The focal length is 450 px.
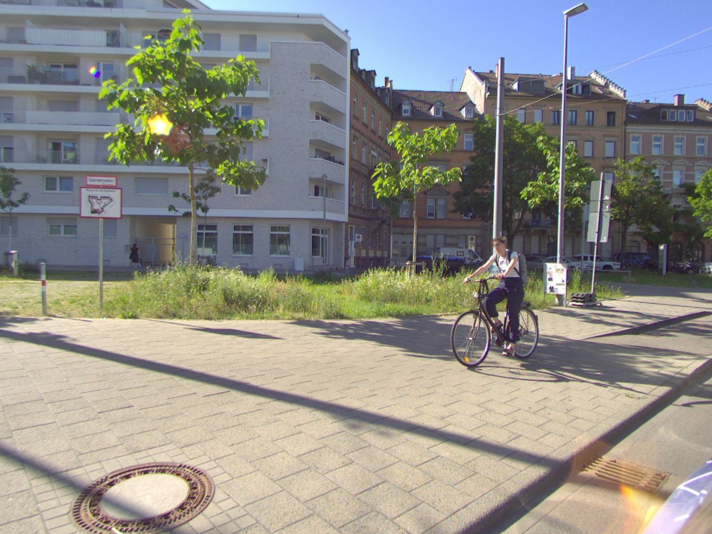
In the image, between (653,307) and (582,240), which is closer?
(653,307)

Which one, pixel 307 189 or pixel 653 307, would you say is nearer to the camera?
pixel 653 307

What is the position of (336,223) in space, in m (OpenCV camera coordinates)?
(-1.67, -3.48, 37.78)

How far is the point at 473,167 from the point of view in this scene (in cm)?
3599

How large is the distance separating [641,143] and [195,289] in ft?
187

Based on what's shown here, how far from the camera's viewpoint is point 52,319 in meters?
7.62

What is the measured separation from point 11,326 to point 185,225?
91.8ft

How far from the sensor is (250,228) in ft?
112

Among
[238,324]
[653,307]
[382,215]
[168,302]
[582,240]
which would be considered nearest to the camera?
[238,324]

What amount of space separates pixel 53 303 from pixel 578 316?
12.1 metres

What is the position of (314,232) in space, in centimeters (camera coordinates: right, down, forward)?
(-334, -261, 3602)

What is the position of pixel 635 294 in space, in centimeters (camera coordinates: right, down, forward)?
(1086, 102, 1848)

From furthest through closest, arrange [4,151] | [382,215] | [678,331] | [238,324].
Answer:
[382,215] → [4,151] → [678,331] → [238,324]

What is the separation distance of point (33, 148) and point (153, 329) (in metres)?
33.6

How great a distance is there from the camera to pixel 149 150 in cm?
960

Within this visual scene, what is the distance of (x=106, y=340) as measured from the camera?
6.15m

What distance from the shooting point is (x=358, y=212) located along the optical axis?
40089 millimetres

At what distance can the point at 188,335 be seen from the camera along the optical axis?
6831 millimetres

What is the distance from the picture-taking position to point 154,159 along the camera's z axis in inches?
389

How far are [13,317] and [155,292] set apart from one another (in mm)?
2397

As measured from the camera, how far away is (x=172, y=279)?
10947 millimetres

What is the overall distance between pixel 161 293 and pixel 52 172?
1203 inches
